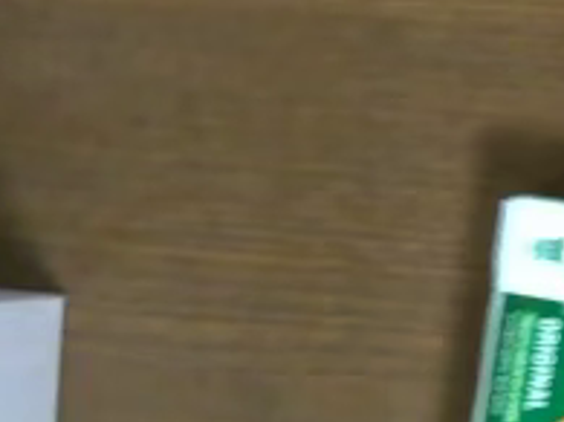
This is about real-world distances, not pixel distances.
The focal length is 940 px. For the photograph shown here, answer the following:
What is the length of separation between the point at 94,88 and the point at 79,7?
2.5 centimetres

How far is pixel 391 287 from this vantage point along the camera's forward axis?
26.7cm

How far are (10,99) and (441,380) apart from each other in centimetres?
15.1

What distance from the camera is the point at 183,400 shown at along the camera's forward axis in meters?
0.283

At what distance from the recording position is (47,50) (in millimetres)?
300

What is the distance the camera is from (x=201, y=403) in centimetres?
28.2

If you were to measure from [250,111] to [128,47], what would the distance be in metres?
0.041

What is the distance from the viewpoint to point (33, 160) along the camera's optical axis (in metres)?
0.299

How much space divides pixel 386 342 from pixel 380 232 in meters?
0.031

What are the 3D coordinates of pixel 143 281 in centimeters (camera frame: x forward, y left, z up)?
(28.9, 3.8, -2.1)

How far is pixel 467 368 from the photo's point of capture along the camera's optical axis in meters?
0.260

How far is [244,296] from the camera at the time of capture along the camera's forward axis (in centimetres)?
28.0

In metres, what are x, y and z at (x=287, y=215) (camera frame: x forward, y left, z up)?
(0.278, -0.003, -0.001)

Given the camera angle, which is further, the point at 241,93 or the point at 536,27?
the point at 241,93

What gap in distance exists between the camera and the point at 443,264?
0.263 m

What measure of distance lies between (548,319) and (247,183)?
99 millimetres

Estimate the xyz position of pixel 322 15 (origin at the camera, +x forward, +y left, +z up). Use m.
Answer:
(0.278, -0.013, 0.056)

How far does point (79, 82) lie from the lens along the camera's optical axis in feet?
0.975

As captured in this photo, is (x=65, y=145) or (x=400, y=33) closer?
(x=400, y=33)

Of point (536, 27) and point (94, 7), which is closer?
point (536, 27)

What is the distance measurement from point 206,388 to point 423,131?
97mm
